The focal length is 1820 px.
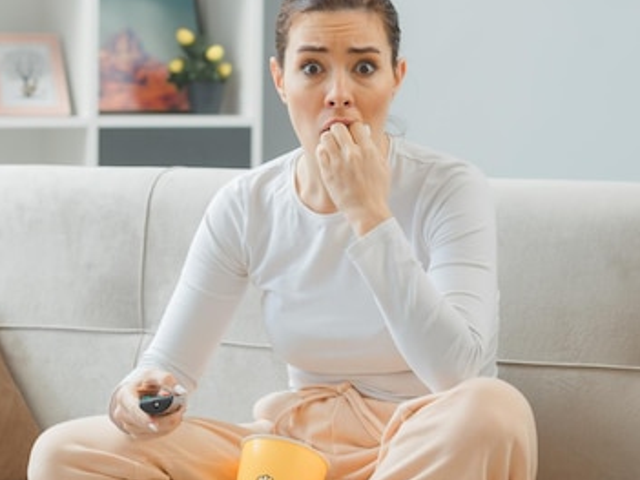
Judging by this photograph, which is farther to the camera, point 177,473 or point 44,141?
point 44,141

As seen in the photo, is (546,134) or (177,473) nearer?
(177,473)

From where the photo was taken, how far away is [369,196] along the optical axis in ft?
7.36

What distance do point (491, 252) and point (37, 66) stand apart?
2.29 m

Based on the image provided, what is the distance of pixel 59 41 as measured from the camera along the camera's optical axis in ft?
14.5

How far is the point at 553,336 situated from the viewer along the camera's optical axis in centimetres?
256

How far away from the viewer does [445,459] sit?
2132 millimetres

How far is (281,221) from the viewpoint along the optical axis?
2.44 metres

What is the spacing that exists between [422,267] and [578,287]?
1.18ft

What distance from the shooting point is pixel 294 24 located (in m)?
2.39

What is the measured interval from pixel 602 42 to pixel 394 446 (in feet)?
7.42

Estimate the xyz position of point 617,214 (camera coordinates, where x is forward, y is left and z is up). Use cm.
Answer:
(256, -42, 4)

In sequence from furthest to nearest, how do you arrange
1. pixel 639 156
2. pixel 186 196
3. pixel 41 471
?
pixel 639 156, pixel 186 196, pixel 41 471

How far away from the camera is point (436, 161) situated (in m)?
2.40

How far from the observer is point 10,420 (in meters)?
2.79

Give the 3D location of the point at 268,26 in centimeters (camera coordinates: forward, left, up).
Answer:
(473, 13, 55)

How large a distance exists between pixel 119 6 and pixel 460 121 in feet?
2.91

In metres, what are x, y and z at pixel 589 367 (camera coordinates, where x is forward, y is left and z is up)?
(2.53, -0.37, -0.18)

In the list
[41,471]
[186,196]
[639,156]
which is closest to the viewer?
[41,471]

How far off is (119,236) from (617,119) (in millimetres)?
1752

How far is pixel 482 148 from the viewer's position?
4445mm

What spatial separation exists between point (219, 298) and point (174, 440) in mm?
233

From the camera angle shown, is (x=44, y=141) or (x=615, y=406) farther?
(x=44, y=141)
